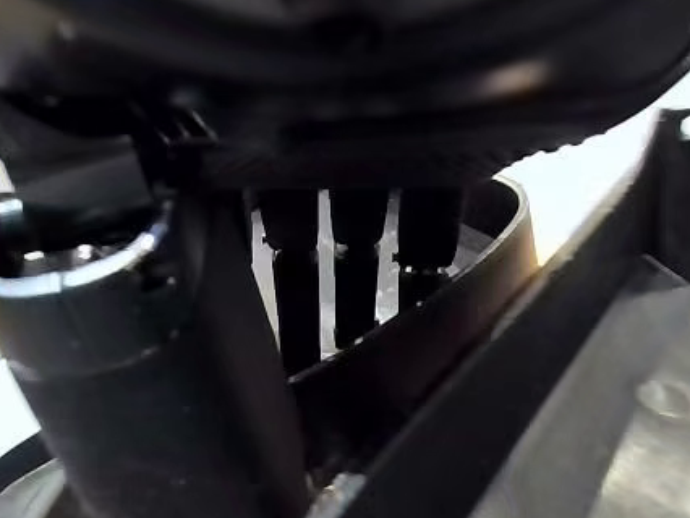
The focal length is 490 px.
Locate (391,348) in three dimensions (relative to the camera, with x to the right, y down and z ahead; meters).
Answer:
(0.009, 0.018, 0.098)

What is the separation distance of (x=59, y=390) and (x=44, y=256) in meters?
0.018

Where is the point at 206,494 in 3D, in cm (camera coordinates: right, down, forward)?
(-2.2, 3.7, 7.3)

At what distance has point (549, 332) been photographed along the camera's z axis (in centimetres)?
12.0

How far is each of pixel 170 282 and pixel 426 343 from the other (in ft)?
0.191

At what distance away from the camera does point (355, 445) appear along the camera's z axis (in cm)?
9.6

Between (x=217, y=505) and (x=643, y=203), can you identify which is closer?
(x=217, y=505)

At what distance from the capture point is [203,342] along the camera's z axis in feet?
0.217

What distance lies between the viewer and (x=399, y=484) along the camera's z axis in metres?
0.086

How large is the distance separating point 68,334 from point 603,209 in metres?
0.128

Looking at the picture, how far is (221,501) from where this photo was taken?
0.241 feet

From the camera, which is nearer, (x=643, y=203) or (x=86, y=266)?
(x=86, y=266)

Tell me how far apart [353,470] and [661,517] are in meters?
0.094

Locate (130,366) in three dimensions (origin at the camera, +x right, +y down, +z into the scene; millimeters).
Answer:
(-29, 14, 63)

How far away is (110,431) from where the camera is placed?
0.066 m

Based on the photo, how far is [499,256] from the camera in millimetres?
109

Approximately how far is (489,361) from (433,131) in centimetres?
5.9

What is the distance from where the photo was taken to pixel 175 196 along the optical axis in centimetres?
6.5

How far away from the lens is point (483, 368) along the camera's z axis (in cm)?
10.3

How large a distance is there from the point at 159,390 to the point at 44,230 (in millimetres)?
26
